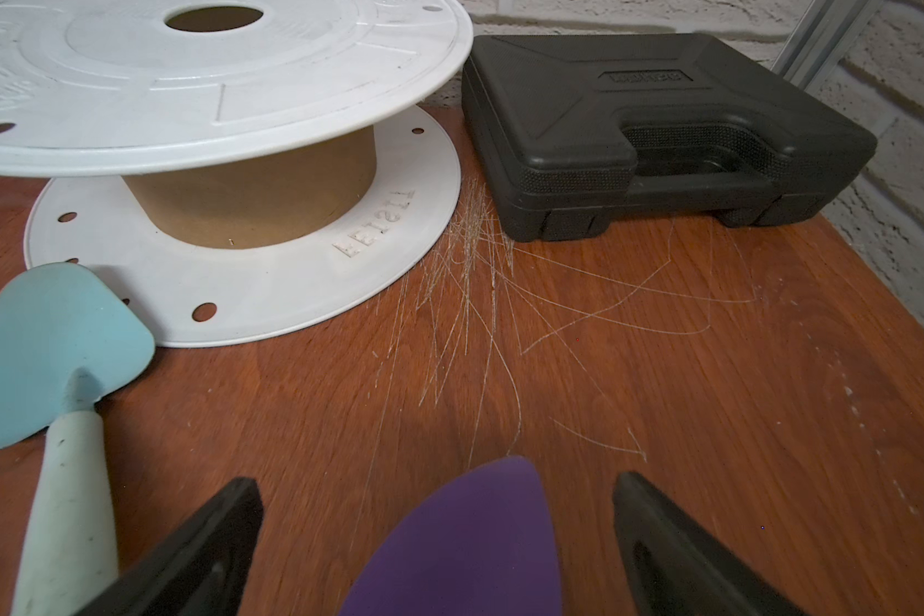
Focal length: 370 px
If y increases upward from the bottom of the image, is the y of the pale teal trowel at (68, 345) minus the y of the white plastic spool at (57, 53) positive or negative?
negative

To extend this photo's scene beyond the pale teal trowel at (68, 345), continuing away from the gripper, should I add canvas on the right or left edge?
left

